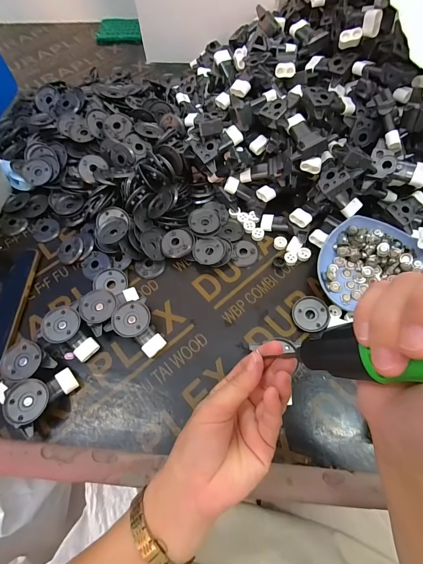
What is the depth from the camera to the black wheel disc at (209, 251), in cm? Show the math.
Opposite edges: (192, 250), (225, 250)
Physical size across the view ~ 4.5 cm
Apparent size = 225 - 192 = 33 px
Focal length ~ 300 px
Distance from the camera = focal length * physical size / apparent size = 300 * 4.5 / 33 = 40.9 cm
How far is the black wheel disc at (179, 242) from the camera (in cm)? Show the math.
Opposite edges: (161, 243), (193, 243)
Physical size across the view ~ 4.4 cm
Apparent size = 193 - 161 = 32 px
Distance from the camera = focal length * physical size / apparent size = 300 * 4.4 / 32 = 41.2 cm
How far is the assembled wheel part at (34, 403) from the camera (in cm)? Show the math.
Opposite edges: (67, 367), (11, 427)
Physical size across the view ~ 8.7 cm
Apparent size = sqrt((67 - 11)**2 + (427 - 367)**2) = 82 px
Distance from the camera = focal length * physical size / apparent size = 300 * 8.7 / 82 = 31.8 cm
